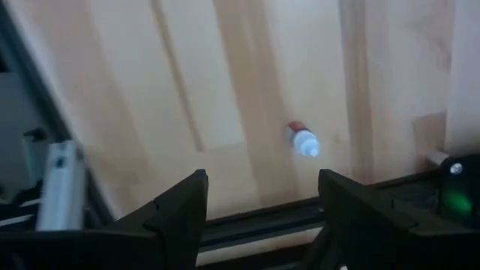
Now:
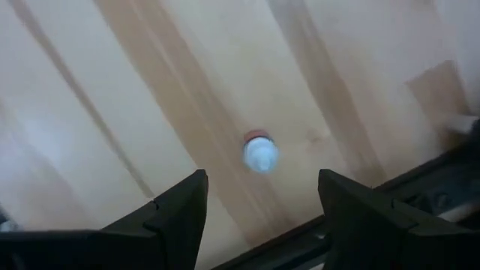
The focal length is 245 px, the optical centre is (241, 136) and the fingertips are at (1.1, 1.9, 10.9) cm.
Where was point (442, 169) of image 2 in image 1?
[412, 184]
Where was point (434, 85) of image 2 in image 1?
[429, 126]
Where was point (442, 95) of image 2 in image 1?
[431, 134]
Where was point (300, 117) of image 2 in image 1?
[333, 121]
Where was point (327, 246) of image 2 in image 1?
[323, 218]
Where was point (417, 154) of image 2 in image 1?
[399, 170]
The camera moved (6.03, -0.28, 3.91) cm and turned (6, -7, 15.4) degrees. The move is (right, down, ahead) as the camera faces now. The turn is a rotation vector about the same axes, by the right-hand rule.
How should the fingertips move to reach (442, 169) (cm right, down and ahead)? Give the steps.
Match in image 1: (412, 184)
Lens distortion: small
Corrected for the turn = (412, 184) rotated by (-6, 7, -15.4) degrees = (476, 160)
Shift in x = 476 - 442 = 34 px
Pixels from centre = 476 - 241 = 235 px
Depth = (focal length * move right - pixels from centre * move ahead) / shift = (245 * 6.03 - 235 * 3.91) / 34 = (1477.35 - 918.85) / 34 = 558.5 / 34 = 16.4 cm
Right of the camera ~ 13.6 cm
Down from the camera ~ 2.2 cm
From the fingertips = (right, down, depth) - fingertips = (13.6, 2.2, 16.4) - (1.1, 1.9, 10.9) = (12.5, 0.3, 5.5) cm
Between the fingers? no
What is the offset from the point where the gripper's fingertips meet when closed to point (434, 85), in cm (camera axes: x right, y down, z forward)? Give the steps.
Match in image 1: (429, 126)
Lens distortion: small
Corrected for the turn = (429, 126) rotated by (-6, 7, -15.4) degrees = (472, 93)
Shift in x = 472 - 434 = 38 px
Pixels from centre = 472 - 241 = 231 px
Depth = (focal length * move right - pixels from centre * move ahead) / shift = (245 * 6.03 - 231 * 3.91) / 38 = (1477.35 - 903.21) / 38 = 574.14 / 38 = 15.1 cm
Right of the camera = (x - centre x) * depth / focal length = (434 - 241) * 15.1 / 245 = 11.9 cm
Down from the camera = (y - centre y) * depth / focal length = (85 - 136) * 15.1 / 245 = -3.1 cm
From the fingertips = (right, down, depth) - fingertips = (11.9, -3.1, 15.1) - (1.1, 1.9, 10.9) = (10.8, -5.0, 4.2) cm
Between the fingers? no
